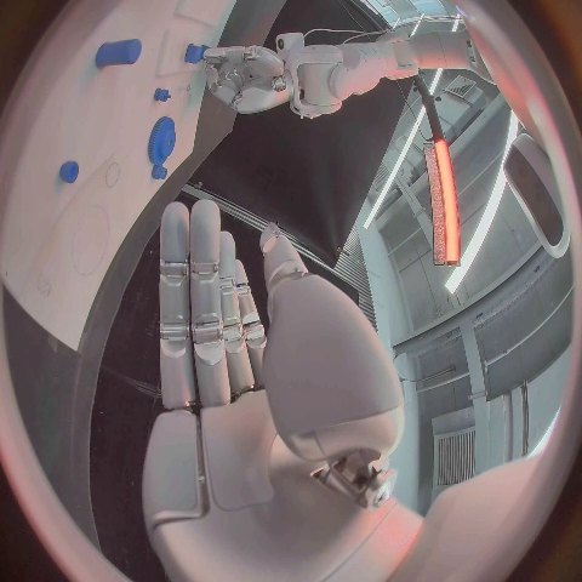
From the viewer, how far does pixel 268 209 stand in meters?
1.13

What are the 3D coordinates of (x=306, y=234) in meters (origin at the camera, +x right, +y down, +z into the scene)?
(0.170, -0.369, 1.310)

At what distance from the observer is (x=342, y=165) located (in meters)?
1.08

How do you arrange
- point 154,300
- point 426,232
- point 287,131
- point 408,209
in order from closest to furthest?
point 154,300 → point 287,131 → point 426,232 → point 408,209

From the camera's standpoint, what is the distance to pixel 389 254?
8.307 feet

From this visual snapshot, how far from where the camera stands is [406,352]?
1487mm

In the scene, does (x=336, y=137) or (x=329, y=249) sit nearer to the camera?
(x=336, y=137)

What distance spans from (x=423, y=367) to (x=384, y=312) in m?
0.96

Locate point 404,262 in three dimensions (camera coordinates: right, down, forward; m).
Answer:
(2.054, -0.389, 2.376)

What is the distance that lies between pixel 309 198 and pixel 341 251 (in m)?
0.53

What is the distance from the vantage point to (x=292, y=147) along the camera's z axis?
95.1 cm

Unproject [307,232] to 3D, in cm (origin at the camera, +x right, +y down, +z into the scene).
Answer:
(17.9, -38.4, 130.2)

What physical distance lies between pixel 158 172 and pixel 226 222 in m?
0.72

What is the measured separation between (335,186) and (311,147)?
0.32m

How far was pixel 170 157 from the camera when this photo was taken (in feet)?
0.74

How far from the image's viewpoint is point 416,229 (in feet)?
7.38

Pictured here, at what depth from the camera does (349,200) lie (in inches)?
49.02

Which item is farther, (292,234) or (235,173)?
(292,234)

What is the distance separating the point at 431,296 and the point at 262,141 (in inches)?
106.01

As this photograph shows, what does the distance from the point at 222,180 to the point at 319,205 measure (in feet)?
2.43

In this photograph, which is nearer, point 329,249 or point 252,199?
point 252,199

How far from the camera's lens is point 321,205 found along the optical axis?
3.994ft

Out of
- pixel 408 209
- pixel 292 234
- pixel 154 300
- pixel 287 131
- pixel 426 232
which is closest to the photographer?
pixel 154 300
